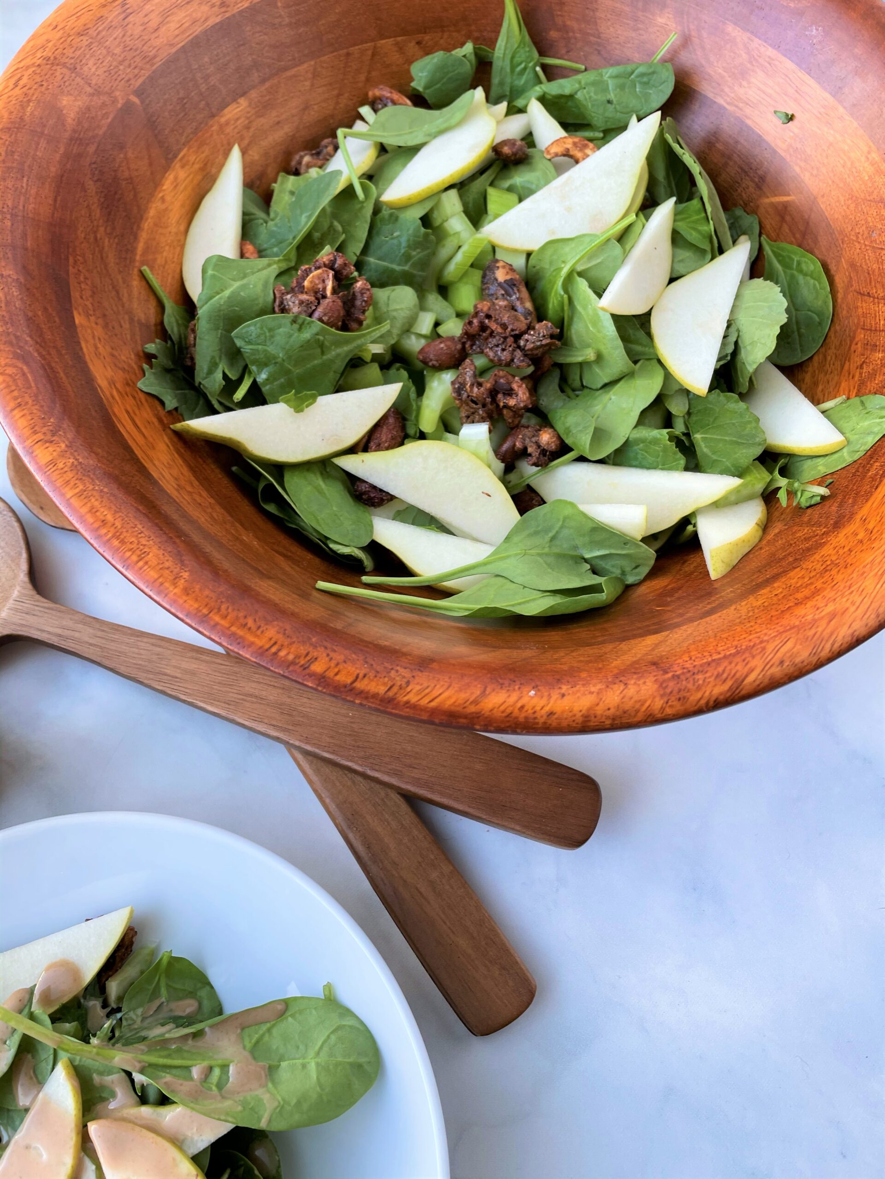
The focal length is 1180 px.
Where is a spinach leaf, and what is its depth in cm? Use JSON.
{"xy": [496, 598], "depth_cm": 36.8}
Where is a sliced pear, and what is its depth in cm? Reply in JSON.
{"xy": [297, 428], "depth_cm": 38.9}
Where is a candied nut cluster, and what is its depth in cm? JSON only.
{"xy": [326, 294], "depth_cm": 39.6}
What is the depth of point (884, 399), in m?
0.38
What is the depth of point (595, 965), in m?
0.45
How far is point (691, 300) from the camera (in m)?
0.41
